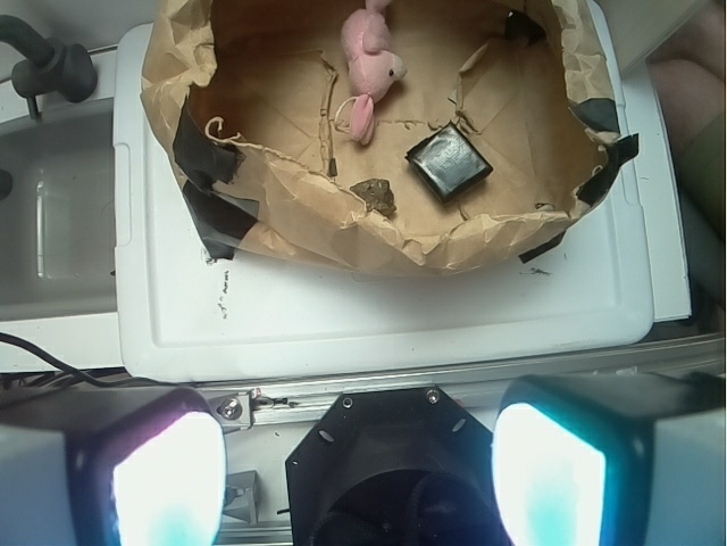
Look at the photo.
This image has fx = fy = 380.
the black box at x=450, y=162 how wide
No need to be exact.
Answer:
4 centimeters
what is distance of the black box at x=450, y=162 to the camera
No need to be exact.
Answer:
26 centimeters
